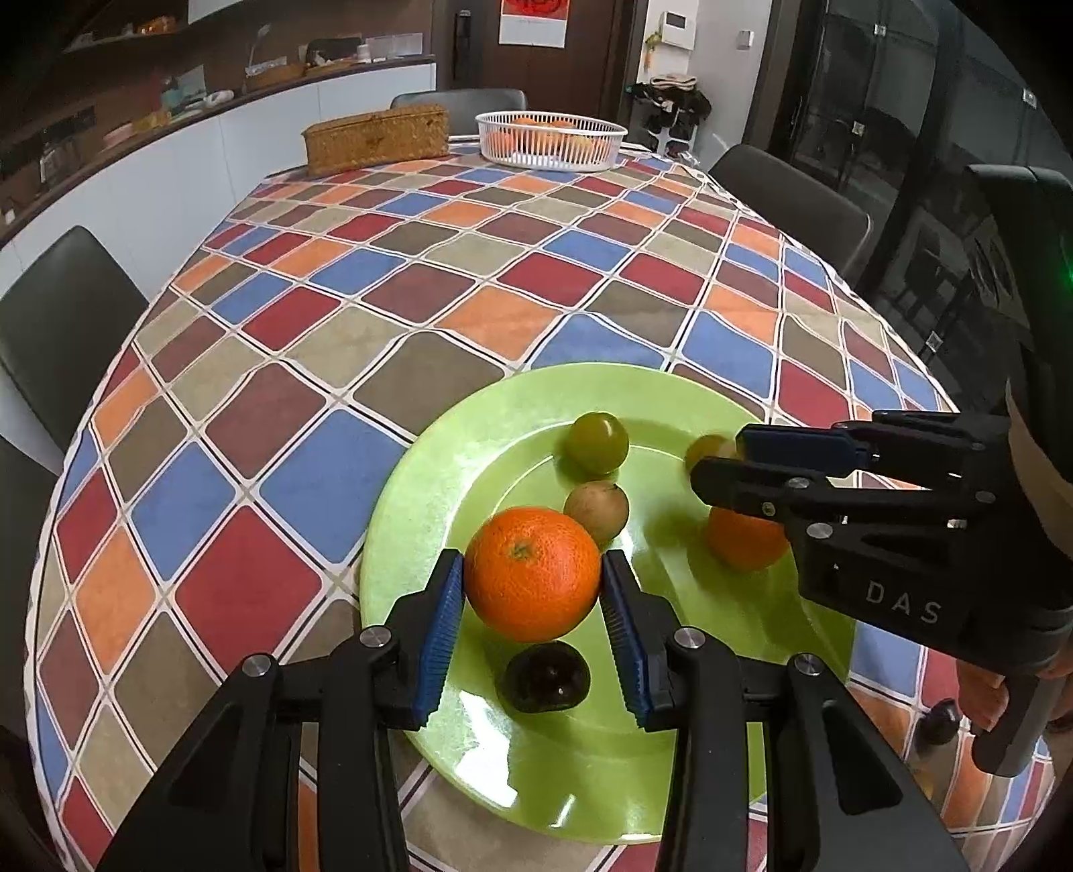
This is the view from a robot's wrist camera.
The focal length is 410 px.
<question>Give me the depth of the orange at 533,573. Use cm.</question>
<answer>10.3 cm.</answer>
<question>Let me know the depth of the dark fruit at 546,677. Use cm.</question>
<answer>12.1 cm.</answer>
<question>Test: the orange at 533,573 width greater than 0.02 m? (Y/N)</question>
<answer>Y.</answer>
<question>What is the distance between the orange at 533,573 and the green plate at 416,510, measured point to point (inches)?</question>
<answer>3.0 in.</answer>
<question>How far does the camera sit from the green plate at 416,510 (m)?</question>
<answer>0.163 m.</answer>
